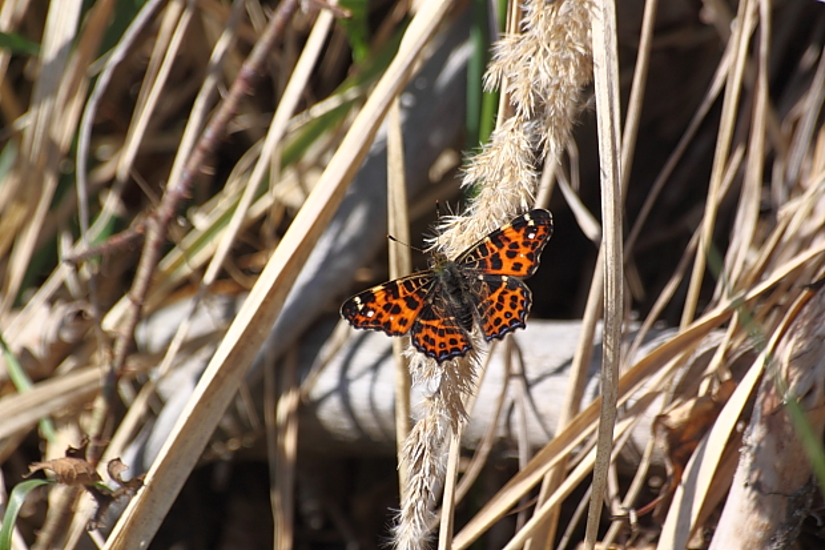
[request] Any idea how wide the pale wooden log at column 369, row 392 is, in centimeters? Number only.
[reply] 2.5
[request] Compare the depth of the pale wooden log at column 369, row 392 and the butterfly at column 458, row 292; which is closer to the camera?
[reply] butterfly
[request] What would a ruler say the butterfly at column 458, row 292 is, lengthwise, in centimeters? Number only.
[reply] 3.4
